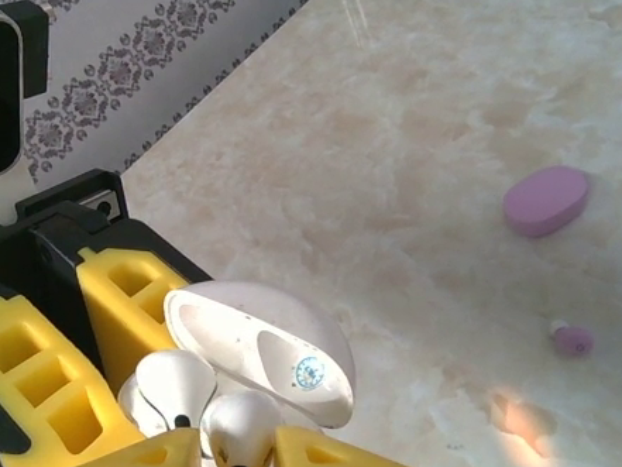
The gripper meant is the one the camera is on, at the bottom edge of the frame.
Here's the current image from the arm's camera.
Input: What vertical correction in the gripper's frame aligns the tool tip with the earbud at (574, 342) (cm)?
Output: down 13.7 cm
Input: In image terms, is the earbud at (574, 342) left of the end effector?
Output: no
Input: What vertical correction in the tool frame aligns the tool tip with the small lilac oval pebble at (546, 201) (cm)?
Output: down 7.3 cm
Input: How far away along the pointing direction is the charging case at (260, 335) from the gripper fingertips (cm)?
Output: 2.1 cm
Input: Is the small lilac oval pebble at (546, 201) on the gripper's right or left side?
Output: right
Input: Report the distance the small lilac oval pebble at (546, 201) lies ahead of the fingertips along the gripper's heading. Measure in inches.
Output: 12.0 in
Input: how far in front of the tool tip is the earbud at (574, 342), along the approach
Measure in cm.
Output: 22.2 cm
